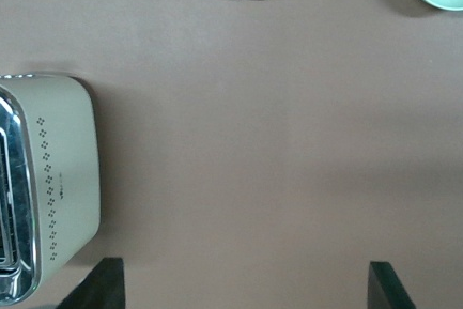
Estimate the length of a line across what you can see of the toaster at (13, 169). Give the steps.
True size ~ 25.4 cm
Opposite edges: (13, 75), (13, 303)
Size in pixels = 303 - 75 = 228 px
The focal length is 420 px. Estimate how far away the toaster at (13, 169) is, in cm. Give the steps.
Depth = focal length * true size / size in pixels = 420 * 25.4 / 228 = 46.8 cm
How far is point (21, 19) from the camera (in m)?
0.579
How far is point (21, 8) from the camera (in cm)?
57.6
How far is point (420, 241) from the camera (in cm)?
61.6
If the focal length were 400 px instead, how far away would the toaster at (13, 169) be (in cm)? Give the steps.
Depth = focal length * true size / size in pixels = 400 * 25.4 / 228 = 44.6 cm
